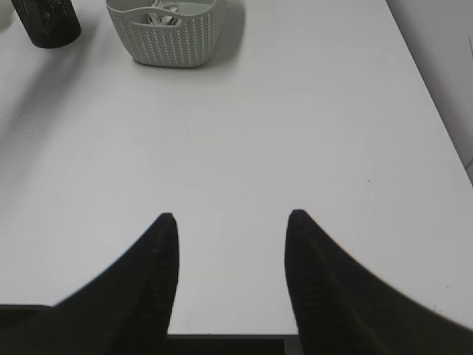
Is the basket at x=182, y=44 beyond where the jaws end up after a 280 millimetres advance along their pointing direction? Yes
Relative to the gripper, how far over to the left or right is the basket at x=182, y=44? 0.061 metres to the left
